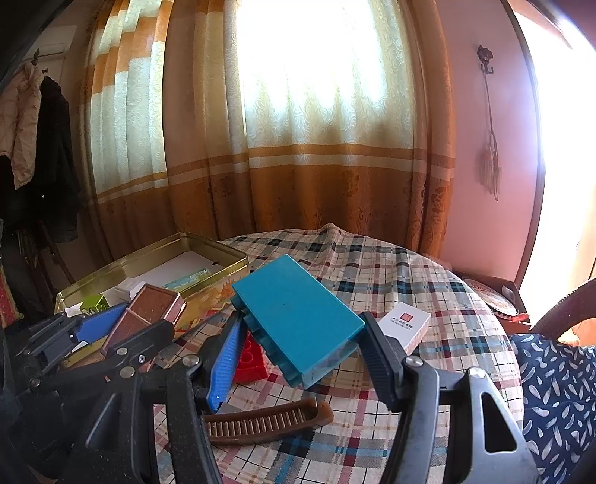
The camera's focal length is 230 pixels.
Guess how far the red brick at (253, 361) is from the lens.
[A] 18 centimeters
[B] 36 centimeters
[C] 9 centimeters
[A]
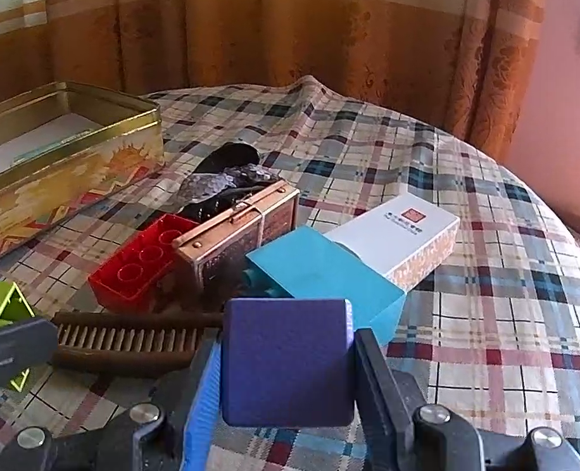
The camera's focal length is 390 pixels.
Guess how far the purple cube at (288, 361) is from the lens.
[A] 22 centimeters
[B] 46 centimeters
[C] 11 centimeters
[C]
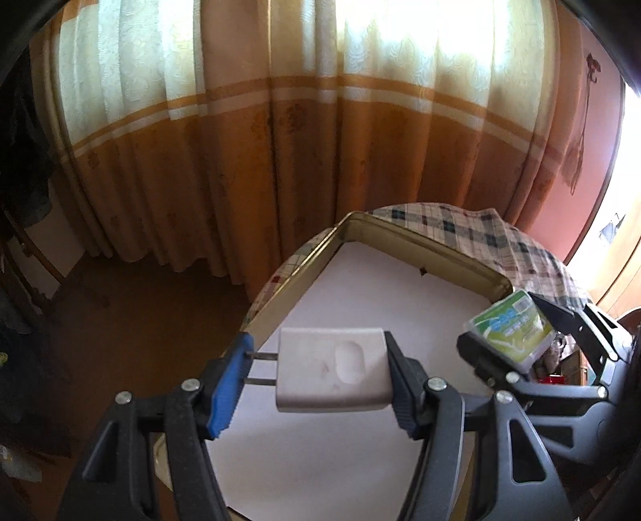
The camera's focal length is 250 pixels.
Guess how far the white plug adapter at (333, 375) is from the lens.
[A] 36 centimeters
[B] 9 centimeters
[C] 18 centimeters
[B]
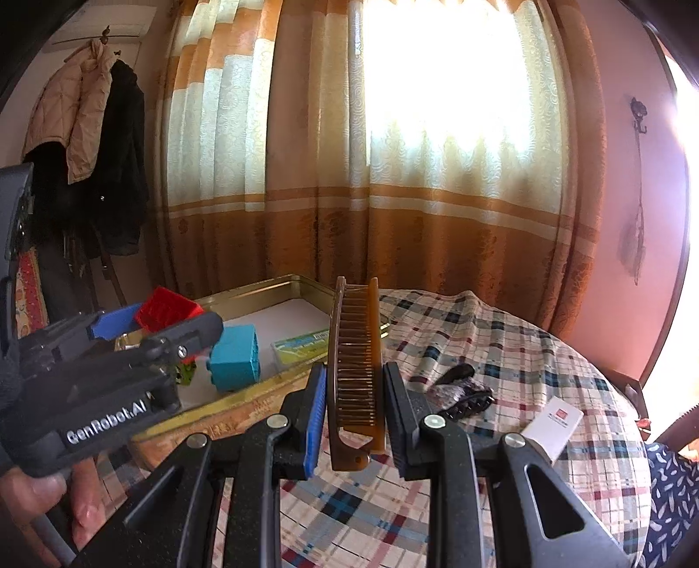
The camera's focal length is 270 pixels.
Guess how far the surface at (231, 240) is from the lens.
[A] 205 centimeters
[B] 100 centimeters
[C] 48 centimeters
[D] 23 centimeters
[B]
